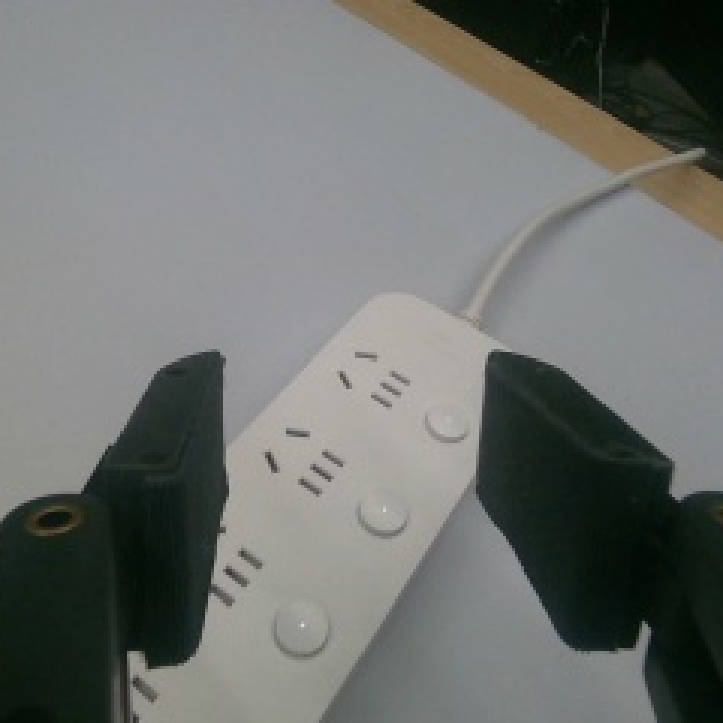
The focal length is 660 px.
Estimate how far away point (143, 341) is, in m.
0.27
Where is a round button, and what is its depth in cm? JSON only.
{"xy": [302, 628], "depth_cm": 17.1}
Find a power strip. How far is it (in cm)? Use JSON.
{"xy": [350, 462], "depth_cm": 20.6}
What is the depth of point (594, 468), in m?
0.07
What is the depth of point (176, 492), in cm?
7.1
